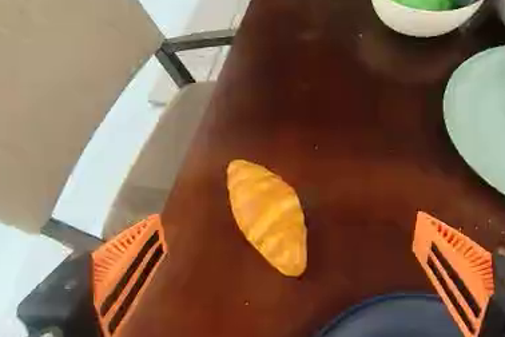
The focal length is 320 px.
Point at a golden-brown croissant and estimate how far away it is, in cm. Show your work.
Location: (267, 215)
Edges: (251, 163), (288, 275)
Size in pixels = sqrt((288 - 251)^2 + (275 - 163)^2) = 118 px
Actual size: about 12.2 cm
Depth = focal length * actual size / size in pixels = 320 * 12.2 / 118 = 33.1 cm
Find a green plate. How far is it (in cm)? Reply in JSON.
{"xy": [492, 125], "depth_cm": 38.6}
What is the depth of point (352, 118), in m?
0.414
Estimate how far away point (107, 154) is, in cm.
118.5
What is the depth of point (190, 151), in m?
0.402
